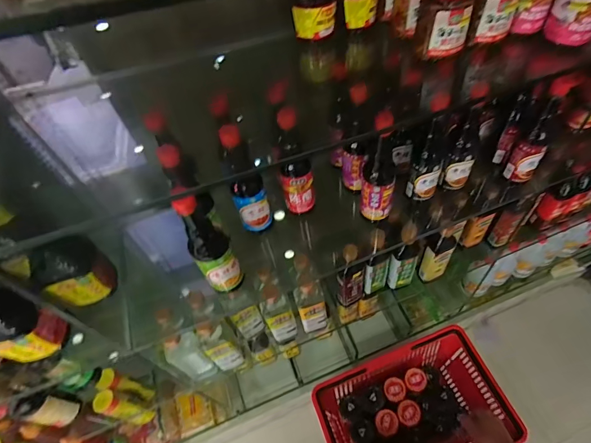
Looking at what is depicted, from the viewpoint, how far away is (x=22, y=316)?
0.576 m

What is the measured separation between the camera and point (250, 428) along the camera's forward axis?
152.2 centimetres

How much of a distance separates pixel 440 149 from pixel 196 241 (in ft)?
1.513

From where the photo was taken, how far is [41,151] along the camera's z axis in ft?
2.147

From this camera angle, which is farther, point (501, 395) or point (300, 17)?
point (501, 395)

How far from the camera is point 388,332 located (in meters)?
1.454

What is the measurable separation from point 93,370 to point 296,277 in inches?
21.88

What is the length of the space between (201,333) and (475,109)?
0.677 metres

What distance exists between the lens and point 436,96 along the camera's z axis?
568mm

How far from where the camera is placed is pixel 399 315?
1.462 m

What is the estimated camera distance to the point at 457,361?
1084mm

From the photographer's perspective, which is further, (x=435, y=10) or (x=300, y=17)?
(x=300, y=17)

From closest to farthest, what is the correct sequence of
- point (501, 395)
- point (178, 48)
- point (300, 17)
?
point (300, 17) → point (178, 48) → point (501, 395)

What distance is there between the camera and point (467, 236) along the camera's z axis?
0.983 m

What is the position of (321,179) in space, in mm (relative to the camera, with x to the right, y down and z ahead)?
(78, -121, 1028)

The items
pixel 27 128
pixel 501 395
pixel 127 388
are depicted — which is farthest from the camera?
pixel 127 388

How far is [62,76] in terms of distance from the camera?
1.364 m

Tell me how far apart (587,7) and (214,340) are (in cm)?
84.1

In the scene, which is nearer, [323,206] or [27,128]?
[27,128]

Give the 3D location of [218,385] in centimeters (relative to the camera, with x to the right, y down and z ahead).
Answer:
(-26.9, 59.5, 134.2)

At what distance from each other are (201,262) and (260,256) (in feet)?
0.736

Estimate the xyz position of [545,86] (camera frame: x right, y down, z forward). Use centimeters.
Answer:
(44.3, -23.9, 59.6)

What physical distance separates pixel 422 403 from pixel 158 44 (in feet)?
3.975
